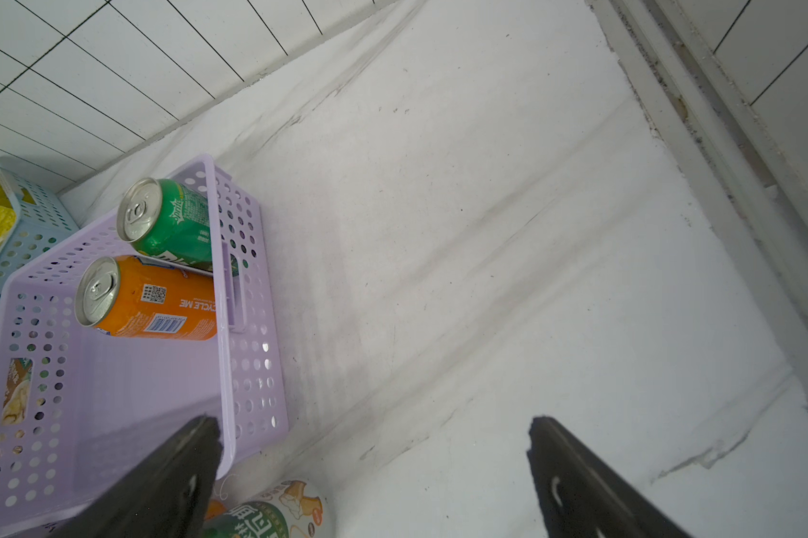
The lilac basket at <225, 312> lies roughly 19.3 centimetres from the fingertips.
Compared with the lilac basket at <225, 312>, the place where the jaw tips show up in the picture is lower.
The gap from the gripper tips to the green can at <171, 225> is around 25.3 centimetres.
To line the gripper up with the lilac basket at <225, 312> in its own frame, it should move 11.7 centimetres left and 6.3 centimetres down.
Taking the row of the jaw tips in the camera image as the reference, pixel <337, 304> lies above it.
